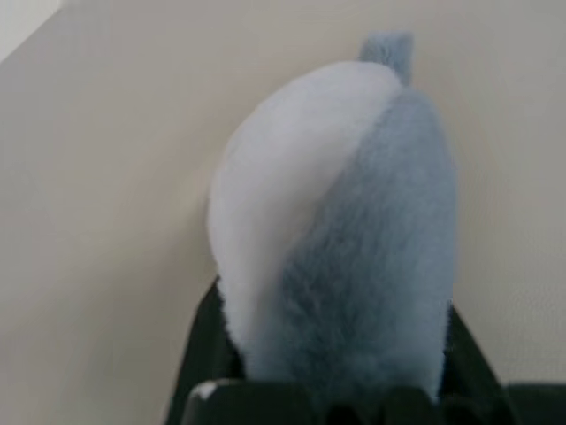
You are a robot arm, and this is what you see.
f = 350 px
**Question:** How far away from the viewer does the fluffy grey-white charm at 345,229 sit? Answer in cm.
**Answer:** 5.9 cm

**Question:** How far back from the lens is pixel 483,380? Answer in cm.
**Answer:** 6.1 cm

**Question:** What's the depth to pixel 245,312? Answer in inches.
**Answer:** 2.5 in

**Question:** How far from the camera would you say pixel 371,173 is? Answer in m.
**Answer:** 0.062 m

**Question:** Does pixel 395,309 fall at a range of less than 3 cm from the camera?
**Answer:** No

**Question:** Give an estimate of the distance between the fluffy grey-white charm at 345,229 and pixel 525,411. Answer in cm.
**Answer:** 3.9 cm

